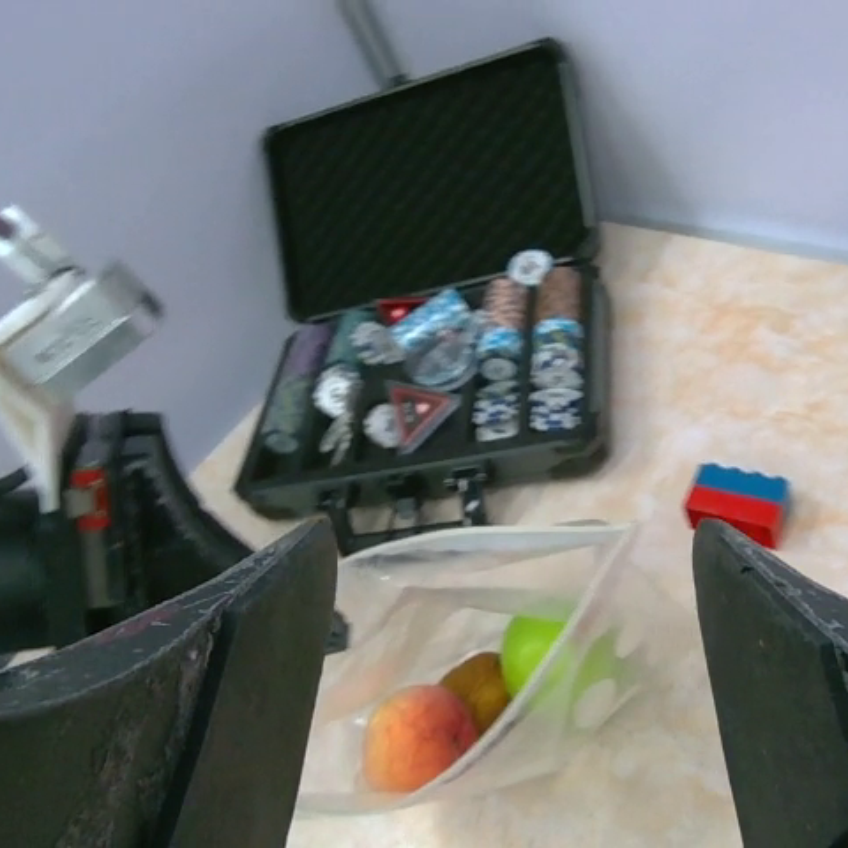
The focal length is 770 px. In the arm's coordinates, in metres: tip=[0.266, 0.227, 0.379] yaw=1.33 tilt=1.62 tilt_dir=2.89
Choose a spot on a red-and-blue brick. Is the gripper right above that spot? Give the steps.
Red-and-blue brick: at (737, 500)
Spot straight below the gripper: below the image
Offset right in the image: about 0.046 m
Offset up in the image: about 0.235 m
Image right, in the arm's axes = (cos(yaw), sin(yaw)) = (cos(1.33), sin(1.33)) = (0.238, 0.971)
Image up, in the arm's axes = (-sin(yaw), cos(yaw)) = (-0.971, 0.238)
Move = offset right * image right + offset up * image up = 0.046 * (0.238, 0.971) + 0.235 * (-0.971, 0.238) = (-0.217, 0.101) m
New position = tip + move = (0.266, 0.227) + (-0.217, 0.101) = (0.049, 0.328) m
Distance to move = sqrt((-0.217)^2 + 0.101^2) = 0.239 m
Lined up (within 0.02 m)? 0.239 >= 0.02, so no
